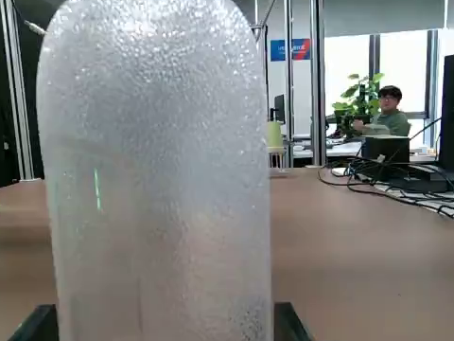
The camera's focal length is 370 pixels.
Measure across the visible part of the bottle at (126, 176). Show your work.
True size ≈ 8.1 cm
Opposite edges: (45, 178), (266, 173)
Apparent size = √((266 - 45)² + (178 - 173)²) = 221 px
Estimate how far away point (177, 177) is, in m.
0.12
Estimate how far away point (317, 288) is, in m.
0.39
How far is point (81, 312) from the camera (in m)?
0.13
